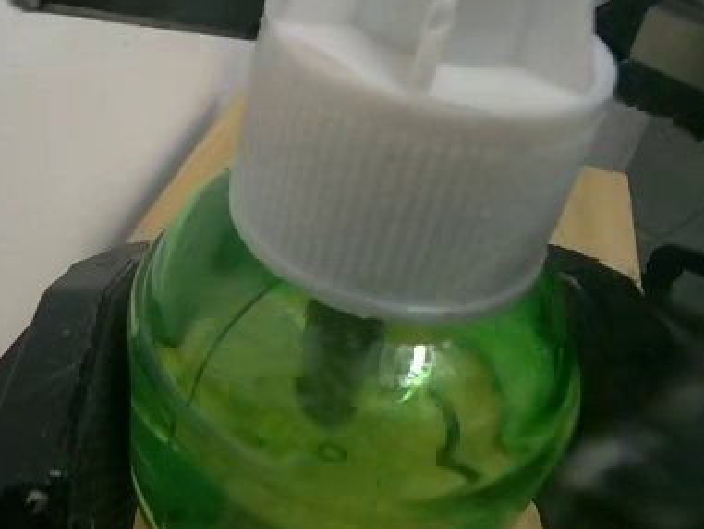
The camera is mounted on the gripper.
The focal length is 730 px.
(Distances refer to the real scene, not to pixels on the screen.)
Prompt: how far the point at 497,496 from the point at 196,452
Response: 1.1 in

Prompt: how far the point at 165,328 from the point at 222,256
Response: 0.3 in

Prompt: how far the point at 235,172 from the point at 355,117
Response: 0.6 in

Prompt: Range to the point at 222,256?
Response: 2.5 in

